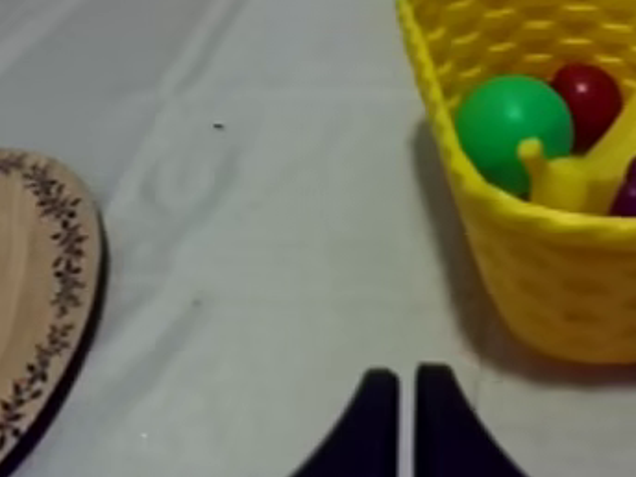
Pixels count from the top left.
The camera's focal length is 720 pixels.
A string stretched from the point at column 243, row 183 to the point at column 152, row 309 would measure 10.0 centimeters.
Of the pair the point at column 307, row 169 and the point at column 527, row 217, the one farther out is the point at column 307, row 169.
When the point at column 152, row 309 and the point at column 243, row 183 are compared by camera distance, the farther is the point at column 243, row 183.
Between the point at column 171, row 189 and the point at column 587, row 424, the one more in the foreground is the point at column 587, row 424.
